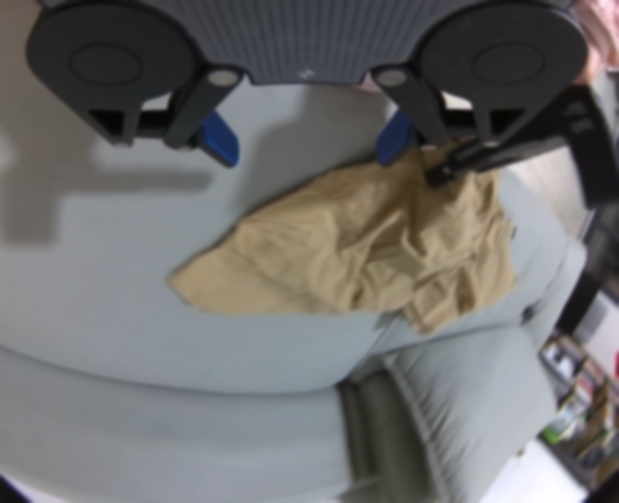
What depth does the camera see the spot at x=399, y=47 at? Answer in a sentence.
The spot at x=399, y=47 lies at roughly 4.6 cm from the camera.

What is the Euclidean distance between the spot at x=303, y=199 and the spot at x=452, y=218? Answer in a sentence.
Going straight from the spot at x=303, y=199 to the spot at x=452, y=218 covers 17.0 cm.

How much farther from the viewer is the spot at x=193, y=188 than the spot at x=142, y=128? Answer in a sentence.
The depth of the spot at x=193, y=188 exceeds that of the spot at x=142, y=128 by 17.8 cm.

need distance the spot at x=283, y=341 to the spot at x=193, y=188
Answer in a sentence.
A straight line from the spot at x=283, y=341 to the spot at x=193, y=188 would be 29.5 cm long.

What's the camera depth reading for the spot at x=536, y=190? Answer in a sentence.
The distance from the camera to the spot at x=536, y=190 is 51.1 cm.

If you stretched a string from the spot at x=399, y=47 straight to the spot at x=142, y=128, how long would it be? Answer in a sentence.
Going straight from the spot at x=399, y=47 to the spot at x=142, y=128 covers 7.8 cm.

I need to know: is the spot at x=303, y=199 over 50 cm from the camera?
no

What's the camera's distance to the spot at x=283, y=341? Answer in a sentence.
The range from the camera to the spot at x=283, y=341 is 44.0 cm.

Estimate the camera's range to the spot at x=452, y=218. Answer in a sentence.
The distance between the lens and the spot at x=452, y=218 is 30.0 cm.

